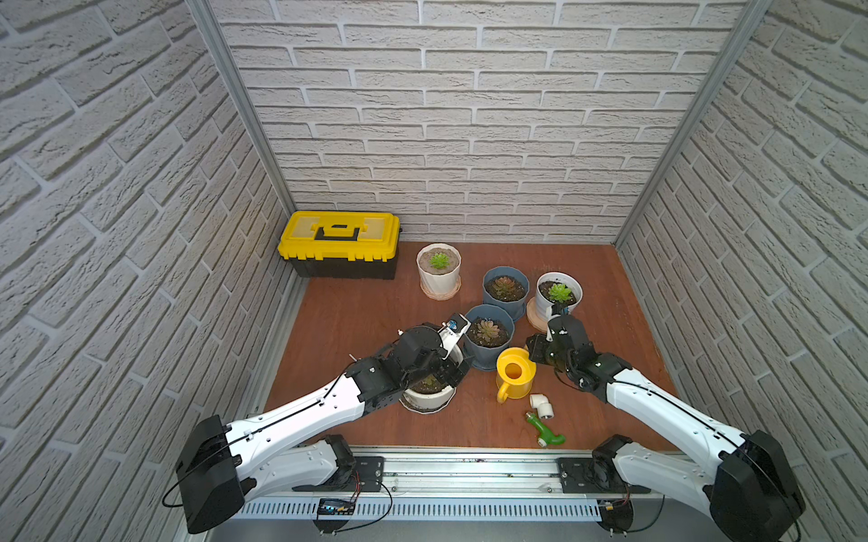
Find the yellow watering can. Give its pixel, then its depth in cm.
(514, 377), 78.8 cm
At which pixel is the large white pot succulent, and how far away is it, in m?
(427, 395), 0.734 m
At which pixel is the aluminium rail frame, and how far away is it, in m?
(504, 486), 0.757 m
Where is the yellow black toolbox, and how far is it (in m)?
(364, 245), 1.024 m
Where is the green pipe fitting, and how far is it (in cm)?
(546, 436), 80.1 cm
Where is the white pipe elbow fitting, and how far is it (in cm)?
(544, 408), 82.6 cm
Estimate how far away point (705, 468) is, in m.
0.450
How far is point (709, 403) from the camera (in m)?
0.842
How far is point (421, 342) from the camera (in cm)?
55.7
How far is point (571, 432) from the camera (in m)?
0.821
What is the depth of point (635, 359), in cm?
94.2
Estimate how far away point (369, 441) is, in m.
0.806
